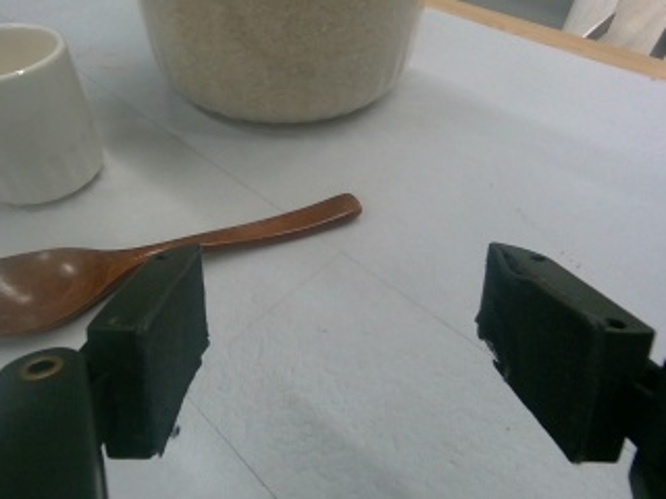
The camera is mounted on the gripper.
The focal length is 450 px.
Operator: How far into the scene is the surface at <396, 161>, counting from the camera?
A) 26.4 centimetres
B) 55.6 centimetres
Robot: A
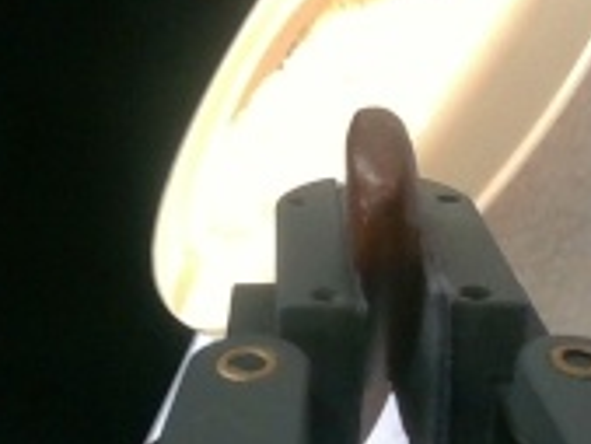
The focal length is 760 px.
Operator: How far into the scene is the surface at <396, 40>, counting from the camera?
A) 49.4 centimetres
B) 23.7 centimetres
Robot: B
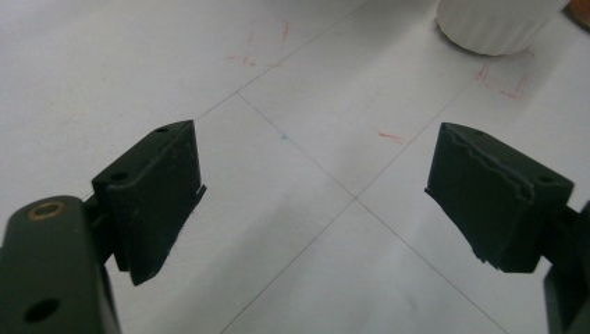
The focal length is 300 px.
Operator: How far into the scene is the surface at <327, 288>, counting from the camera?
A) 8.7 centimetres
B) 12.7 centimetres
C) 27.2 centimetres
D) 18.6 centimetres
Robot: B
